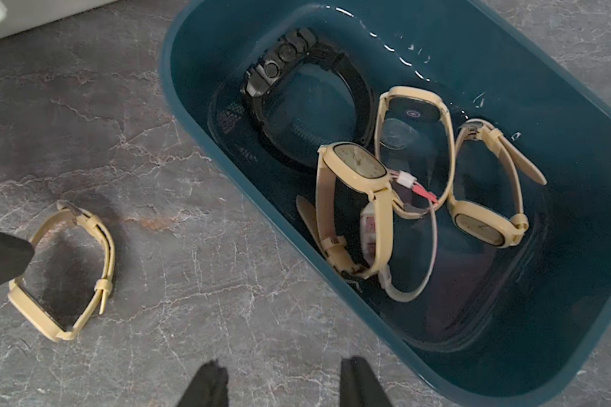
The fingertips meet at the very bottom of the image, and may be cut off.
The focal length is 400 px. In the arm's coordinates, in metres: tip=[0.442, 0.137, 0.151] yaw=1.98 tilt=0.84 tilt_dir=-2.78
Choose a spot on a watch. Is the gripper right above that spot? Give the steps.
Watch: pixel (71, 213)
Going straight down, the gripper lands at: (268, 361)
Error right in the picture ≈ -0.117 m
Error up in the picture ≈ 0.072 m
Picture right, in the arm's axes = (cos(yaw), sin(yaw)) = (cos(1.98), sin(1.98)) = (-0.398, 0.917)
Picture up, in the arm's axes = (-sin(yaw), cos(yaw)) = (-0.917, -0.398)
Move = error right × picture right + error up × picture up = -0.117 × (-0.398, 0.917) + 0.072 × (-0.917, -0.398) = (-0.019, -0.136) m
Goal = tip + move = (0.442, 0.137) + (-0.019, -0.136) = (0.423, 0.001) m
Distance to move = √((-0.019)² + (-0.136)²) = 0.137 m
Lined up (within 0.02 m)? 0.137 ≥ 0.02, so no
